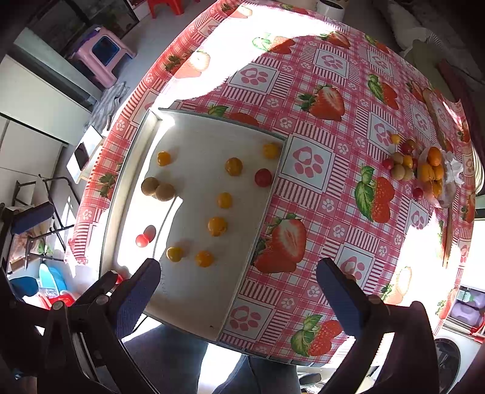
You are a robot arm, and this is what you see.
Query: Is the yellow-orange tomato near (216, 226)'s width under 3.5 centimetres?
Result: Yep.
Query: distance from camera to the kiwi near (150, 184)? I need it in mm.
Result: 236 millimetres.
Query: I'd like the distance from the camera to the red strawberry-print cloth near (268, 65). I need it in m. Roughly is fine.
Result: 0.26 metres.
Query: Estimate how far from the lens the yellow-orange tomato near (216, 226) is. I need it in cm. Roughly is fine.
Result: 23 centimetres.
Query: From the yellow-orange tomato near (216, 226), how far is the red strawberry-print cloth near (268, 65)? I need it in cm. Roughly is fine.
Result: 29 centimetres.
